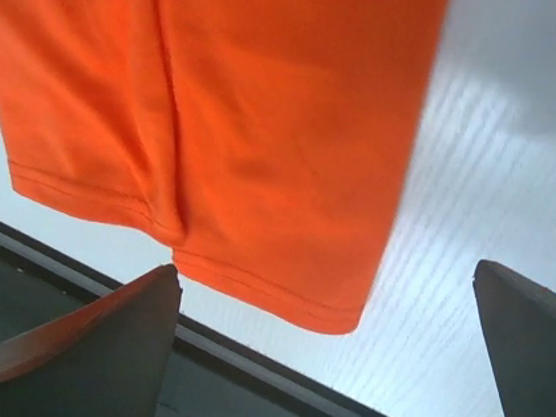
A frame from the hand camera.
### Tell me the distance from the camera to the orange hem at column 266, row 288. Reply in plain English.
Judging by eye, the orange hem at column 266, row 288 is 25.9 centimeters from the camera.

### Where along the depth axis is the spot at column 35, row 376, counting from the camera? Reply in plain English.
The spot at column 35, row 376 sits 8.3 centimeters from the camera.

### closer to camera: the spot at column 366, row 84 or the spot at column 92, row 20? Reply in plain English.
Comparing the spot at column 366, row 84 with the spot at column 92, row 20, the nearer to the camera is the spot at column 366, row 84.

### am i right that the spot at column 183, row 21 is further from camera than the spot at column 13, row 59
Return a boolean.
false

